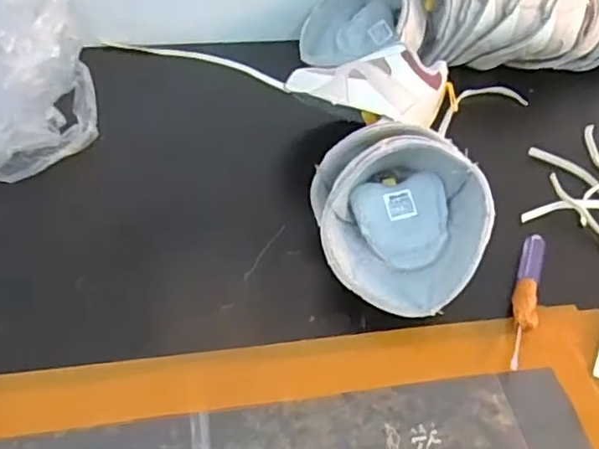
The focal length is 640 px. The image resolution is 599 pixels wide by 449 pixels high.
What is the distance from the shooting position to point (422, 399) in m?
0.39

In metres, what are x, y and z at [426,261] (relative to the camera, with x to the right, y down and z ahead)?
(0.089, 0.026, 0.440)

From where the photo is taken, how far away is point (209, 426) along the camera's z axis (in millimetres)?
374

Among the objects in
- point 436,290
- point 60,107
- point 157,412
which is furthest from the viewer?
point 60,107

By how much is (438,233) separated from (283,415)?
16.7 centimetres

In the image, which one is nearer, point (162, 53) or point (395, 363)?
point (395, 363)

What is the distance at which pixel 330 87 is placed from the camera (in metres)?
0.51

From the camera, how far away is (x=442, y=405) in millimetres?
390

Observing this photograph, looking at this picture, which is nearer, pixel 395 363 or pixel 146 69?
pixel 395 363

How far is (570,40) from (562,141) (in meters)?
0.11

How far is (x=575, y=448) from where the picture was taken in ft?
1.23

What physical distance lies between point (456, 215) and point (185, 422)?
0.23m

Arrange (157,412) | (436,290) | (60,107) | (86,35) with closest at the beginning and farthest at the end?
(157,412) → (436,290) → (60,107) → (86,35)

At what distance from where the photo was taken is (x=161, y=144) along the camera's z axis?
0.67 meters

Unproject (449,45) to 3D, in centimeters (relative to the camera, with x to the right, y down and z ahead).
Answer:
(14.9, -17.7, 62.5)

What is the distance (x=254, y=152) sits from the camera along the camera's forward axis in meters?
0.69

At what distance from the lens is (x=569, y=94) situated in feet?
2.18

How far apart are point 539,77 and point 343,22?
0.22 m

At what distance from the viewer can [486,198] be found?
42.9 cm

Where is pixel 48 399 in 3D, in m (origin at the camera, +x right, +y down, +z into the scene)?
(-0.148, 0.103, 0.377)

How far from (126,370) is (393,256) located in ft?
0.63

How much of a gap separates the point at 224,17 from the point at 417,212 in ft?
1.12

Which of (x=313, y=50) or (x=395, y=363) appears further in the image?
(x=313, y=50)
